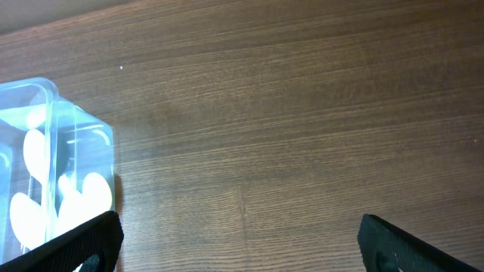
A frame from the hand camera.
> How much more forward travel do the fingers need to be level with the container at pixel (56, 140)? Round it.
Roughly 16 cm.
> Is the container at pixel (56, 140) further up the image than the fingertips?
Yes.
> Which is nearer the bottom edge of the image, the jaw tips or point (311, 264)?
Point (311, 264).
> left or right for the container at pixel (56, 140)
Left.
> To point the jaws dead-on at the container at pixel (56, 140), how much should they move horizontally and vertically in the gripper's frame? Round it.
Left 20 cm; down 4 cm.
